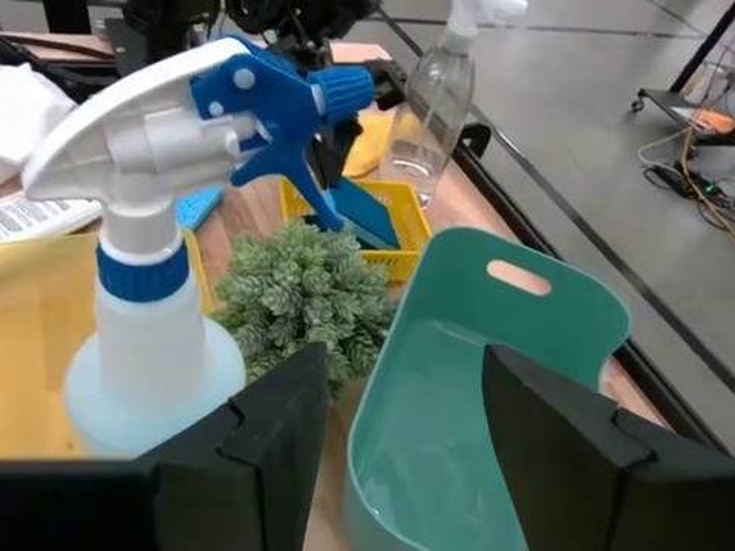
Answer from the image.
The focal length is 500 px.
Check whether the spot at (509,68) lies at a greater depth than the spot at (565,456). (yes/no)
Answer:
Yes.
distance the spray bottle at (161,251) and the teal basket at (437,406)
Give it in feet. Roughly is fine.
Answer:
1 ft.
How far is it from the spot at (492,334) over to the spot at (608,228), in feet? Roughly is fine.
Answer:
7 ft.
Say which is more distant from the camera: the teal basket at (437,406) or the spray bottle at (161,251).
Answer:
The teal basket.
In this picture, how far from the camera is the spot at (608,228), in feet? Roughly is fine.
Answer:
8 ft.
Depth reading at the spot at (522,94), in feet? Roughly is fine.
Answer:
10 ft.
Give me the direct distance from the spot at (522,94) to the spot at (509,68). Give it in feet. Roughly is fine.
Answer:
1 ft.
